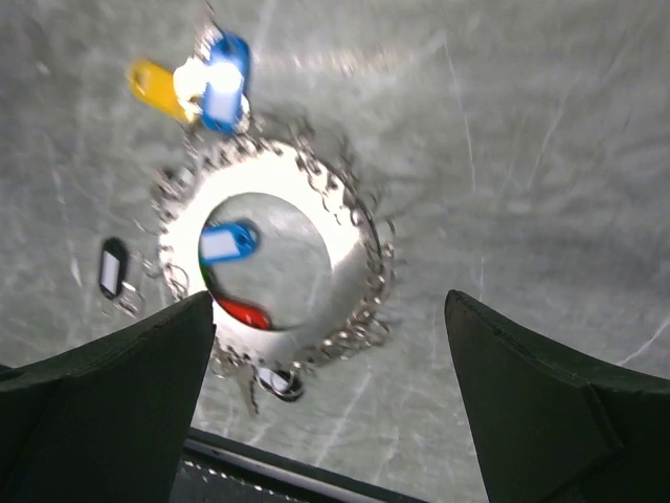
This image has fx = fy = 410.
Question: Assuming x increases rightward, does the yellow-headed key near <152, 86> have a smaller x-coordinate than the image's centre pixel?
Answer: yes

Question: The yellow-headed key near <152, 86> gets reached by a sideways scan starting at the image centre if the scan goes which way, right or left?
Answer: left

